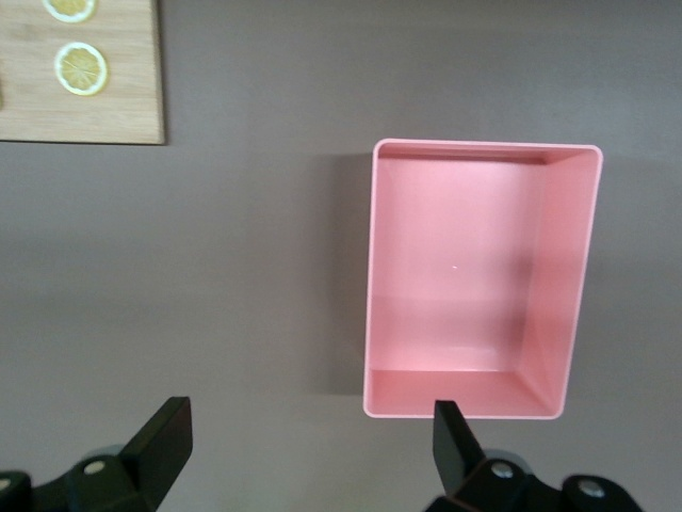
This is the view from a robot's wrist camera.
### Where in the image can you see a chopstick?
Not in frame.

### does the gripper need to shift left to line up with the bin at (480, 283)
Nope.

